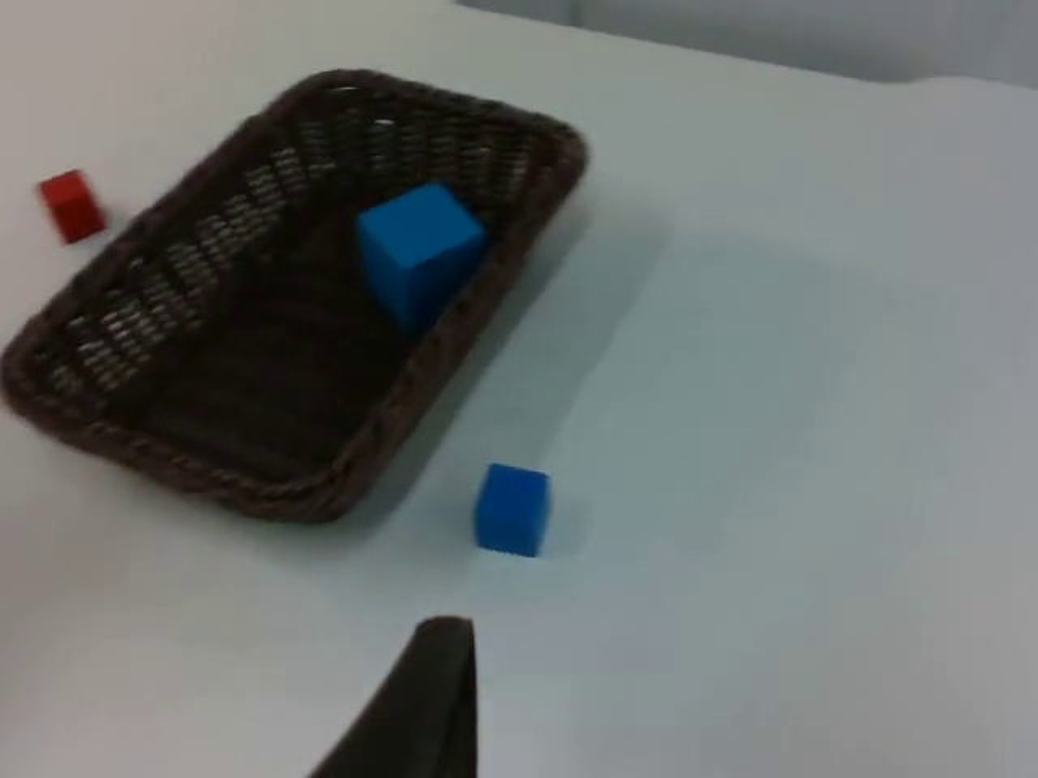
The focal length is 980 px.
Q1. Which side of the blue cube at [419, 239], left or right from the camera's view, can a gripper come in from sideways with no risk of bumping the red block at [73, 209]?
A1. right

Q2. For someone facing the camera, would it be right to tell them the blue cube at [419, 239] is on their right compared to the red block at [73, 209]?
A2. no

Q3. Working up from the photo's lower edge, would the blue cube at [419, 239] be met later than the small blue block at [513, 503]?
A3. yes

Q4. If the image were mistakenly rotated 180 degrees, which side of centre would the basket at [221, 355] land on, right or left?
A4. right

